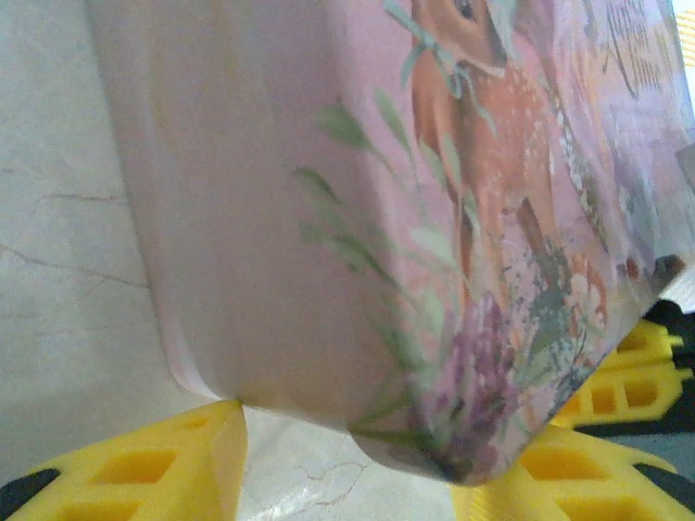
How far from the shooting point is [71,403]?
98 mm

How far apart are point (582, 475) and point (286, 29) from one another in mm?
80

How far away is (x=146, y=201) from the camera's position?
0.105 meters

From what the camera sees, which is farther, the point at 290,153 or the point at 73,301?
the point at 73,301

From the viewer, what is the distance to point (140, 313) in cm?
11.1

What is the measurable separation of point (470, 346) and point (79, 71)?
0.116 meters

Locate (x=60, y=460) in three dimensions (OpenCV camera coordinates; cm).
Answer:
(-4.5, 3.2, 6.7)

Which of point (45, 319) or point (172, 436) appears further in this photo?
point (45, 319)

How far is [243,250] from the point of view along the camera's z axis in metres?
0.076

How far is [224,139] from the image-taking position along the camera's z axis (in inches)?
2.93

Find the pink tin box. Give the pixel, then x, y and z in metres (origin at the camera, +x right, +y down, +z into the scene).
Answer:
(326, 217), at (-0.002, -0.006, 0.059)

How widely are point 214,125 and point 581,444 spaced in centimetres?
8.3

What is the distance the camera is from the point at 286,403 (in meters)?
0.077

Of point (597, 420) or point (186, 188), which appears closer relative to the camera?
point (186, 188)

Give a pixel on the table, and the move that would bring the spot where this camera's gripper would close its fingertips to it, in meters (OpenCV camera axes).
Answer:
(66, 271), offset (-0.067, -0.033, 0.008)

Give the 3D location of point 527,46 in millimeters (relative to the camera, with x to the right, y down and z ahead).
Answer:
(35, -41, 80)

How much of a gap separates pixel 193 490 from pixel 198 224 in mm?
49

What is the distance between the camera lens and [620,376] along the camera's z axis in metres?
0.147

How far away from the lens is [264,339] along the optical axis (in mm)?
78
